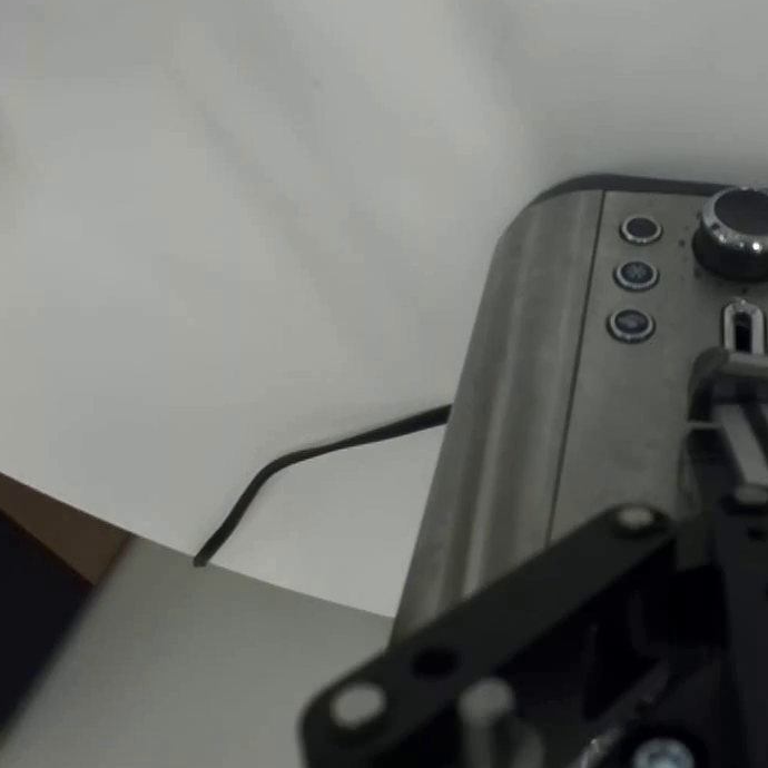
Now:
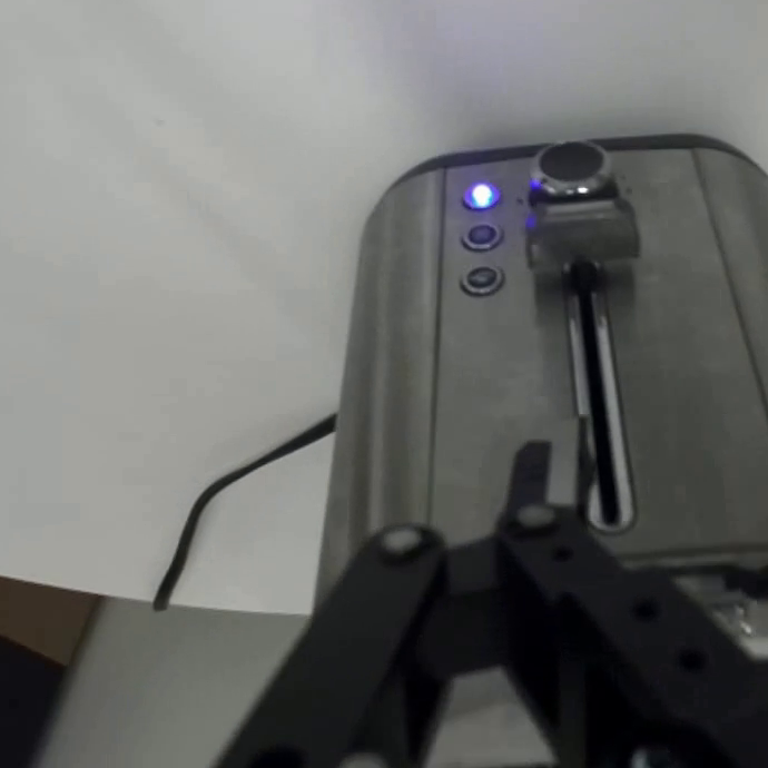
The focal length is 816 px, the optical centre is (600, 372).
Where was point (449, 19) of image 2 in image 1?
[645, 33]
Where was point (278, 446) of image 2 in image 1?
[354, 435]
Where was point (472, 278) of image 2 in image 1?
[620, 320]
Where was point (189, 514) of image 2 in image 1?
[251, 482]
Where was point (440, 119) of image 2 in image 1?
[607, 137]
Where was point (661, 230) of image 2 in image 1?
out of view
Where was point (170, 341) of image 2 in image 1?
[273, 308]
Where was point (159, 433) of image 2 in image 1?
[239, 396]
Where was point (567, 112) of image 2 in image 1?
[745, 155]
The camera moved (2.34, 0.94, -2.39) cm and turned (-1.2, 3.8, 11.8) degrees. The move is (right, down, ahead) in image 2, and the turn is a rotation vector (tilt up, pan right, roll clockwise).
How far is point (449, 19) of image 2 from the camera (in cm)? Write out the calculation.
Match in image 1: (645, 33)
Lens distortion: small
Without the rotation = (645, 33) rotated by (1.2, -3.8, -11.8) degrees = (519, 16)
Shift in x = 519 - 449 = 70 px
Pixels from centre = 519 - 600 = -81 px
Depth = (focal length * move right - pixels from centre * move ahead) / shift = (816 * 2.34 - (-81) * (-2.39)) / 70 = (1909.44 - 193.59) / 70 = 1715.85 / 70 = 24.5 cm
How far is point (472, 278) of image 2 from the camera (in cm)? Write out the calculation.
Match in image 1: (620, 320)
Lens distortion: small
Without the rotation = (620, 320) rotated by (1.2, -3.8, -11.8) degrees = (553, 305)
Shift in x = 553 - 472 = 81 px
Pixels from centre = 553 - 600 = -47 px
Depth = (focal length * move right - pixels from centre * move ahead) / shift = (816 * 2.34 - (-47) * (-2.39)) / 81 = (1909.44 - 112.33) / 81 = 1797.11 / 81 = 22.2 cm
